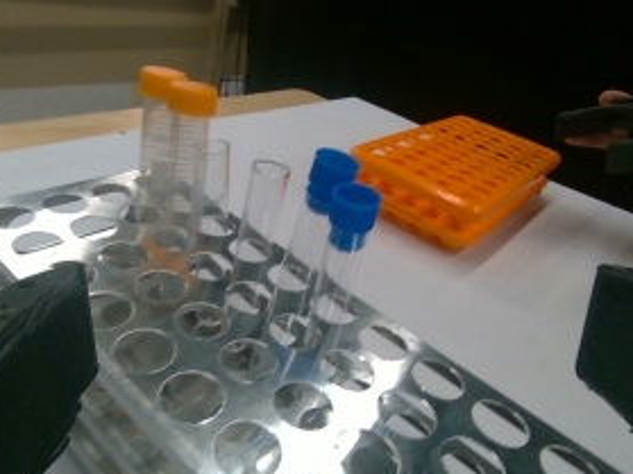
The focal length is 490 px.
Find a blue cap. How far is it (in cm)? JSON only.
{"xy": [334, 166], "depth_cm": 16.5}
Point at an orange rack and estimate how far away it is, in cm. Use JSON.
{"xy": [454, 171], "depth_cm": 42.0}
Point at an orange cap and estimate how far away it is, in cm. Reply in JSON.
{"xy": [191, 100], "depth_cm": 20.4}
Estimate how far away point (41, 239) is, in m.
0.191
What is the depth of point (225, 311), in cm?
17.8
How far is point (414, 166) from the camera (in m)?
0.411
